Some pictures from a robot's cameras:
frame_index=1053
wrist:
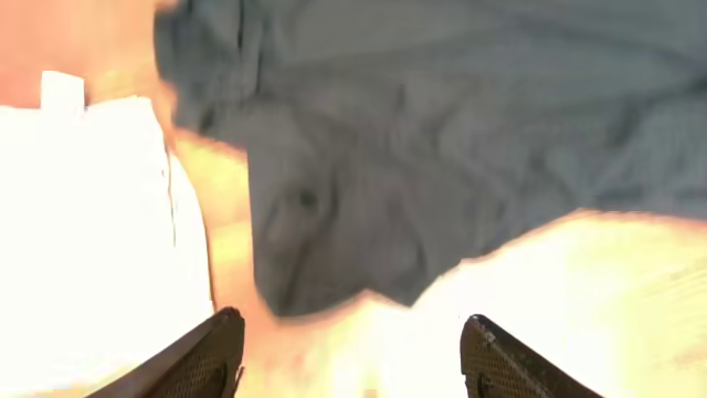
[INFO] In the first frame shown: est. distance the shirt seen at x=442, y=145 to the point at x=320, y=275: 20 cm
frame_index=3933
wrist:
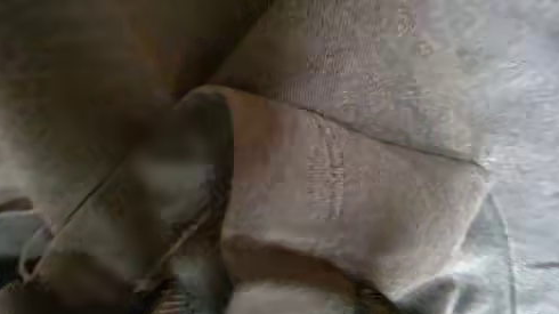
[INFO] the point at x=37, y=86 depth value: 9 cm
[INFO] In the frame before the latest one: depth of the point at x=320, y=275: 42 cm
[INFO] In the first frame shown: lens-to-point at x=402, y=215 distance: 41 cm
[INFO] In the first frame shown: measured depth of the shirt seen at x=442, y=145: 40 cm
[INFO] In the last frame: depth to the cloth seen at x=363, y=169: 9 cm
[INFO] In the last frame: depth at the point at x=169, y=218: 9 cm
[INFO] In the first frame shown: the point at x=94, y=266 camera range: 38 cm
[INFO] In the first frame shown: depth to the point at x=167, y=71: 41 cm
